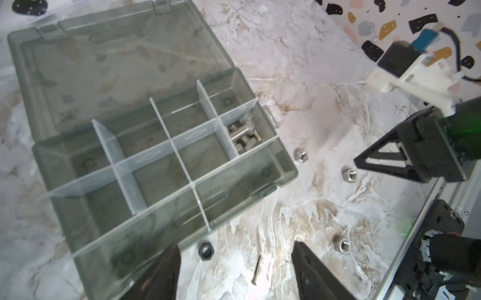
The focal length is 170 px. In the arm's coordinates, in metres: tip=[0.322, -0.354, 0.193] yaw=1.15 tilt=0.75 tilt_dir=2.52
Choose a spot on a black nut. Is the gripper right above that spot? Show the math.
Black nut: at (206, 249)
Going straight down, the gripper lands at: (217, 228)
Gap right in the image ≈ -0.013 m
Gap up in the image ≈ -0.032 m
Image right, in the arm's axes = (cos(yaw), sin(yaw)) = (cos(1.15), sin(1.15)) = (0.408, 0.913)
Image up, in the arm's axes = (-sin(yaw), cos(yaw)) = (-0.913, 0.408)
Move = gap right * image right + gap up * image up = -0.013 * (0.408, 0.913) + (-0.032) * (-0.913, 0.408) = (0.024, -0.025) m
Target = tip + move = (0.322, -0.354) + (0.024, -0.025) = (0.346, -0.379) m
Length of the move = sqrt(0.024^2 + (-0.025)^2) = 0.035 m
Lined up (within 0.02 m)? 0.035 >= 0.02, so no
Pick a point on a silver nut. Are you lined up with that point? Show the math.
Silver nut: at (349, 174)
Going straight down, the gripper lands at: (217, 228)
Gap right in the image ≈ 0.256 m
Gap up in the image ≈ 0.081 m
Image right, in the arm's axes = (cos(yaw), sin(yaw)) = (cos(1.15), sin(1.15)) = (0.408, 0.913)
Image up, in the arm's axes = (-sin(yaw), cos(yaw)) = (-0.913, 0.408)
Move = gap right * image right + gap up * image up = 0.256 * (0.408, 0.913) + 0.081 * (-0.913, 0.408) = (0.030, 0.267) m
Target = tip + move = (0.322, -0.354) + (0.030, 0.267) = (0.352, -0.087) m
Length of the move = sqrt(0.030^2 + 0.267^2) = 0.269 m
Lined up (within 0.02 m)? 0.269 >= 0.02, so no
